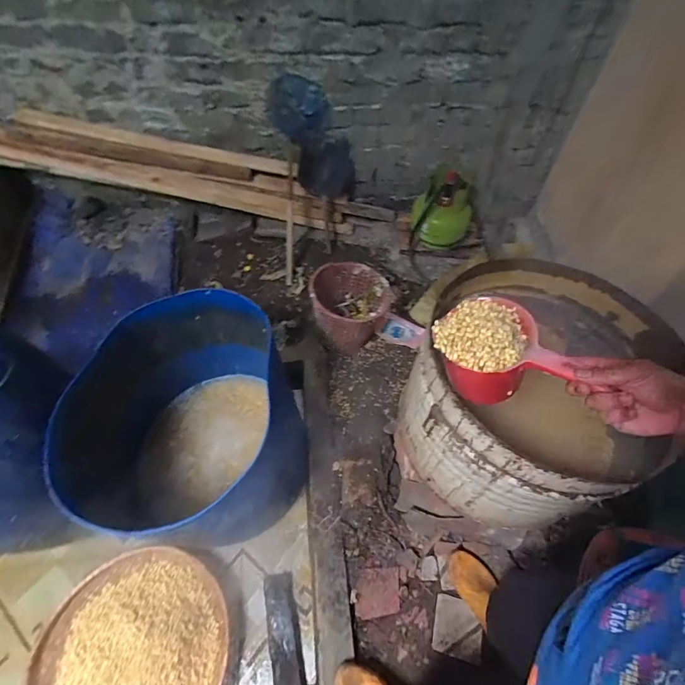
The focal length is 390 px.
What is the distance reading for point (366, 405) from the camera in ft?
4.653

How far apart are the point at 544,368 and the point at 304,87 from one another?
1.410 metres

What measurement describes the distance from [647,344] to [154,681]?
1.538 m

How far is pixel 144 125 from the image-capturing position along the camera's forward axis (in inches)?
61.08

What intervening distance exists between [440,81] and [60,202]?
1772 millimetres

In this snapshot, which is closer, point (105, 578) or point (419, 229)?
point (105, 578)

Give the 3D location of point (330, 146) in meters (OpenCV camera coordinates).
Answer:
(-0.050, -0.836, 1.657)

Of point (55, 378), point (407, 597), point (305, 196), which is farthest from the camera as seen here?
point (305, 196)

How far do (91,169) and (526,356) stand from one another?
1.814 meters

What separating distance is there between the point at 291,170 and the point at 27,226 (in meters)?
1.182

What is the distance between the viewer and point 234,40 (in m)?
1.261

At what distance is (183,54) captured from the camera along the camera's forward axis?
52.13 inches

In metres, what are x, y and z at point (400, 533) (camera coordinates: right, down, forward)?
(0.181, 0.591, 1.203)

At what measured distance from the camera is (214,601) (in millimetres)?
1210

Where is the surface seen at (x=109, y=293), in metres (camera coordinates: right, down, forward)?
(-0.905, -0.190, 1.507)

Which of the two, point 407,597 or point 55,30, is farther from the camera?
point 55,30

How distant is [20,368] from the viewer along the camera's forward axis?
0.902 metres

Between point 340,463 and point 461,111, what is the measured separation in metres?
1.403

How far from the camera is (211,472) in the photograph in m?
1.276

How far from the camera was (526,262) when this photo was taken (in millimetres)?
1029

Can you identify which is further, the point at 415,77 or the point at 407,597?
the point at 415,77

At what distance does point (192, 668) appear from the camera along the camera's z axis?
1080 mm

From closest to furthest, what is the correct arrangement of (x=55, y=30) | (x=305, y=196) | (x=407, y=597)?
(x=407, y=597) < (x=55, y=30) < (x=305, y=196)
